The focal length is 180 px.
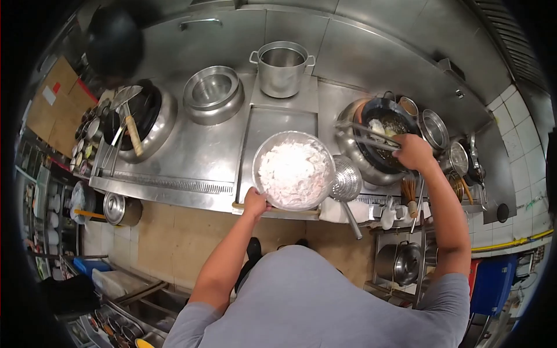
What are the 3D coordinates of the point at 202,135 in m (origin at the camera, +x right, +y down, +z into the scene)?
(-0.472, -0.201, 0.893)

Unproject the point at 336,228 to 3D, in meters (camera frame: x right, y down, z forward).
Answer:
(0.450, 0.521, 1.551)

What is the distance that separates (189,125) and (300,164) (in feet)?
2.272

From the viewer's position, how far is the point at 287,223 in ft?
4.776

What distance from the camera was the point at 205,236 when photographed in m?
1.360

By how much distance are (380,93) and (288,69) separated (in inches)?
29.16

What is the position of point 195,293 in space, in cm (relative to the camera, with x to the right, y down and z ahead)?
(-20.0, 26.5, 28.2)

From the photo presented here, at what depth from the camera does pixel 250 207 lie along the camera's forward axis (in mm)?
545

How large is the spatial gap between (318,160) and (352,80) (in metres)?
0.736

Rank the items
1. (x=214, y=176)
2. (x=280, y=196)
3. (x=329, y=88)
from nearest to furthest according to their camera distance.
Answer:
1. (x=280, y=196)
2. (x=214, y=176)
3. (x=329, y=88)

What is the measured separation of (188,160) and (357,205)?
0.896 meters

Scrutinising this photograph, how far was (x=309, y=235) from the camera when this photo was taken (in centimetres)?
154.4

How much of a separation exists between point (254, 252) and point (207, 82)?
51.75 inches

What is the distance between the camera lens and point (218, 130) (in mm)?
920

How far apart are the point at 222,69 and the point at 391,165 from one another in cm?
106.2

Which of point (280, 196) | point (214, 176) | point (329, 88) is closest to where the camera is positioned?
point (280, 196)

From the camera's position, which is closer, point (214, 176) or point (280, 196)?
point (280, 196)

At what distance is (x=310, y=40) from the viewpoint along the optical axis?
0.824 m

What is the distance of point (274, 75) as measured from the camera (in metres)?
0.821

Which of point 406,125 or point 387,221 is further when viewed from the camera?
point 406,125

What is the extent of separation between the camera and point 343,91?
1119 millimetres

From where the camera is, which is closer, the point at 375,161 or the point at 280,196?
the point at 280,196

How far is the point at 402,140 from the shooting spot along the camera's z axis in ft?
1.432
